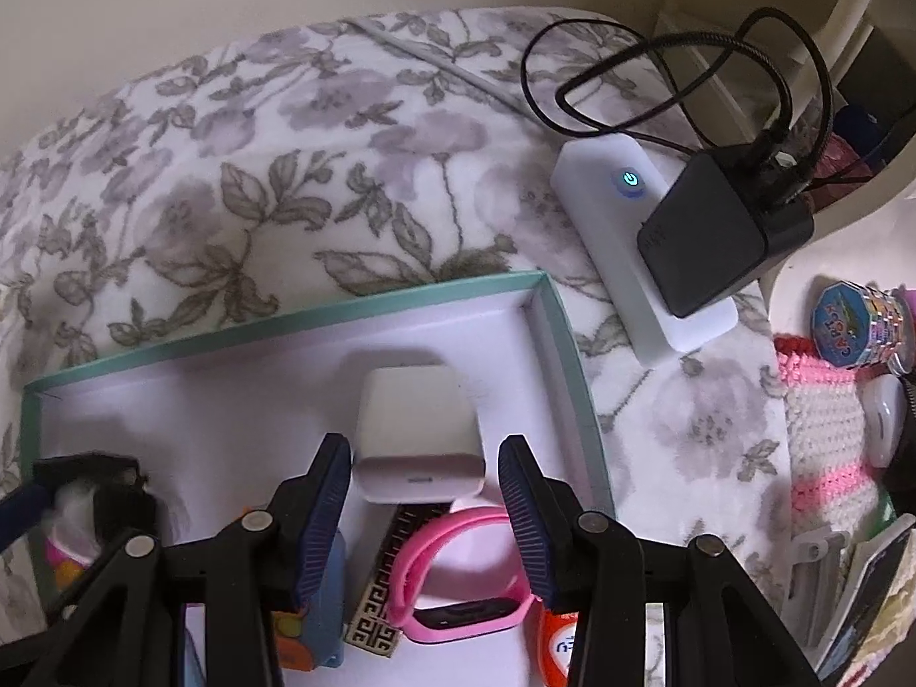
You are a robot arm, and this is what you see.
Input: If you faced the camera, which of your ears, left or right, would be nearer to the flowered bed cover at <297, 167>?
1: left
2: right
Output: 2
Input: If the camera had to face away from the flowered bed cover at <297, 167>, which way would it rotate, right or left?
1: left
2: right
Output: 2
